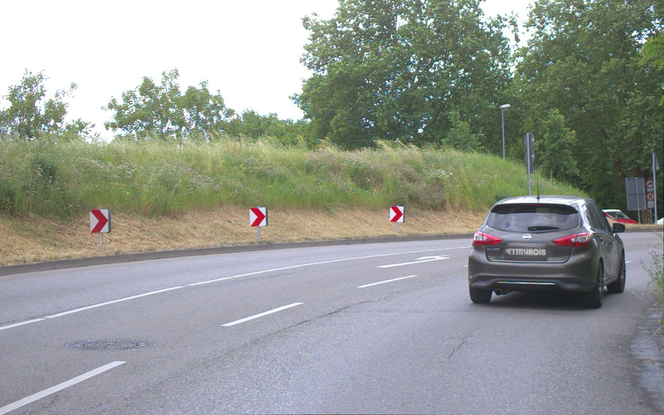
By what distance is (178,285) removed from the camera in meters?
18.8

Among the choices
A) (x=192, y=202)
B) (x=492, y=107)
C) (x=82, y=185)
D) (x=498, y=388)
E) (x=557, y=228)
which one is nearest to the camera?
(x=498, y=388)

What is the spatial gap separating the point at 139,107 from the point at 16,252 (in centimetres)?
3882

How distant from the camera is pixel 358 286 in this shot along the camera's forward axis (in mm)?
19076

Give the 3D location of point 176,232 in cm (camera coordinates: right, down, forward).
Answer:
(-399, 77, 3086)

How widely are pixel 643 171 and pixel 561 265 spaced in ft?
219

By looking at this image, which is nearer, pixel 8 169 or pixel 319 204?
pixel 8 169

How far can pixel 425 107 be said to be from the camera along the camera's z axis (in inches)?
2756

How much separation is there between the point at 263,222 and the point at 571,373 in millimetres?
21888

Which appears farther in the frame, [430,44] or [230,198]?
[430,44]

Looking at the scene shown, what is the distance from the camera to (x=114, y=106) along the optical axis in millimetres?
62408

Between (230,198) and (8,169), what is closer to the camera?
(8,169)

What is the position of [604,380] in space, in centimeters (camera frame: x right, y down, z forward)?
(228, 146, 983)

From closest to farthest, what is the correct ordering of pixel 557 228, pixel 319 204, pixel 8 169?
pixel 557 228, pixel 8 169, pixel 319 204

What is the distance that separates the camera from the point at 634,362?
430 inches

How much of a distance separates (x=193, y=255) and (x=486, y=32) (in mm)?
47662

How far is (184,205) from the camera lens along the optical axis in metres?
32.1

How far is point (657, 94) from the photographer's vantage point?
262 feet

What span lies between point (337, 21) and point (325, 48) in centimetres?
181

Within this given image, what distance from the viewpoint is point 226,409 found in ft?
27.2

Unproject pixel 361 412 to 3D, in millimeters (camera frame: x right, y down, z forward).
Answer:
(220, 1444, 8254)

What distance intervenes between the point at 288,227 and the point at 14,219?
35.0 ft

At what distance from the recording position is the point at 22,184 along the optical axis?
27359mm
